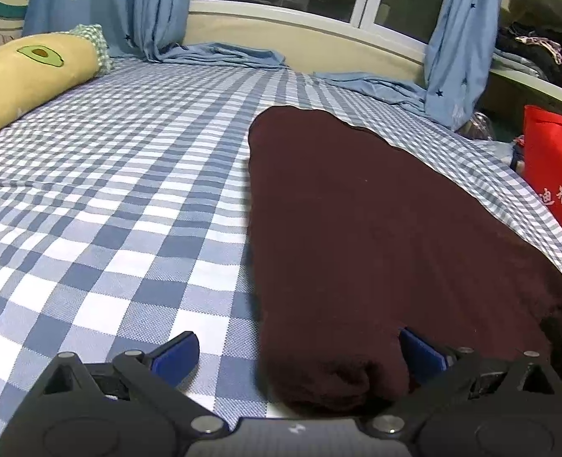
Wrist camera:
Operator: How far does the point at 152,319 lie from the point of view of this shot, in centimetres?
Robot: About 17 cm.
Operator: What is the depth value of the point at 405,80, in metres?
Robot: About 1.24 m.
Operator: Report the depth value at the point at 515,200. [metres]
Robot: About 0.56 m.
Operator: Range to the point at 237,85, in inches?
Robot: About 31 in.
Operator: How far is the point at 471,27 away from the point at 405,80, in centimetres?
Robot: About 44 cm.
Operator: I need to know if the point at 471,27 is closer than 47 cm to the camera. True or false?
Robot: False.
